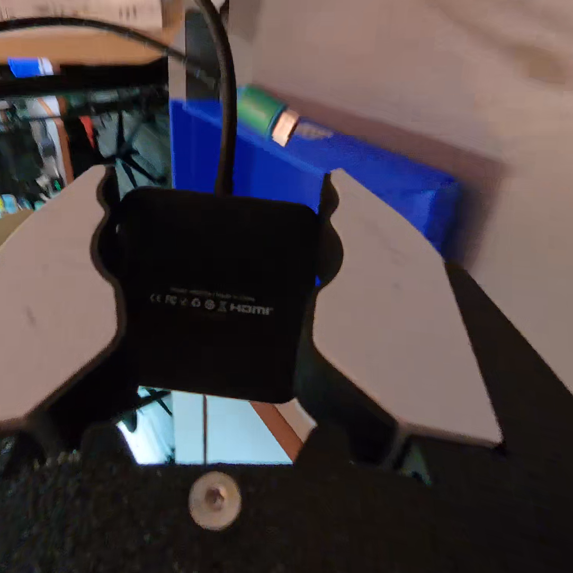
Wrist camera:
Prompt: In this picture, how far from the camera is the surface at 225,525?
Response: Depth: 5.5 cm.

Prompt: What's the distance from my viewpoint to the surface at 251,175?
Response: Maybe 53.0 cm.

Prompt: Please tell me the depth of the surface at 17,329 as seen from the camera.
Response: Estimated at 7.0 cm.

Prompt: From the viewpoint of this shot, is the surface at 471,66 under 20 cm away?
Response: no

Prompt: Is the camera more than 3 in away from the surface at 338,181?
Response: yes

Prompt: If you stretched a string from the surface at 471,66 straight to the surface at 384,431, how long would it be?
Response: 29.4 cm or so.

